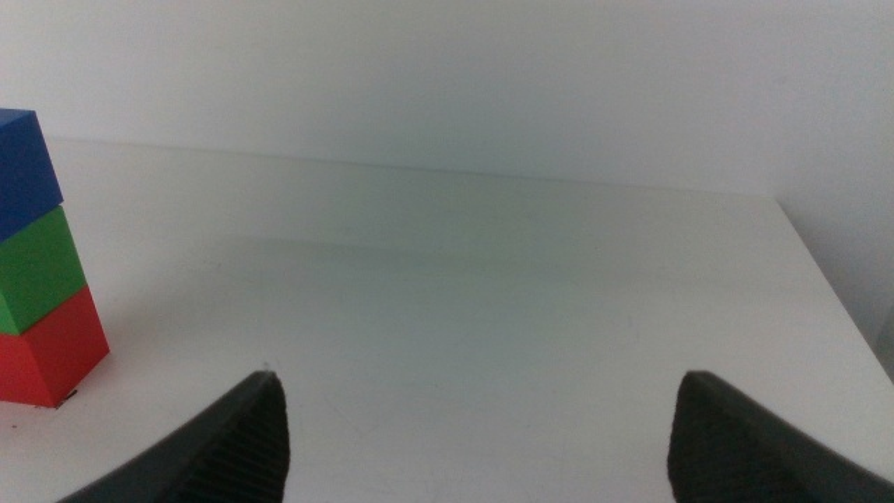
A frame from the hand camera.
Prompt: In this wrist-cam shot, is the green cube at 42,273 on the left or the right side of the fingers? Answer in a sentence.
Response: The green cube at 42,273 is positioned to the gripper's left.

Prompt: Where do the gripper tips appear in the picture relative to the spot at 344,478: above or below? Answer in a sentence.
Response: The gripper tips appear above the spot at 344,478 in the picture.

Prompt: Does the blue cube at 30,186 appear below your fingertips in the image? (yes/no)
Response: No.

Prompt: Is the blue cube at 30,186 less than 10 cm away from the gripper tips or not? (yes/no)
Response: no

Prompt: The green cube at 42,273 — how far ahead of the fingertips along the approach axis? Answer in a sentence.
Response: Moving straight along its axis, the tool tip reaches the level of the green cube at 42,273 after 19.7 cm.

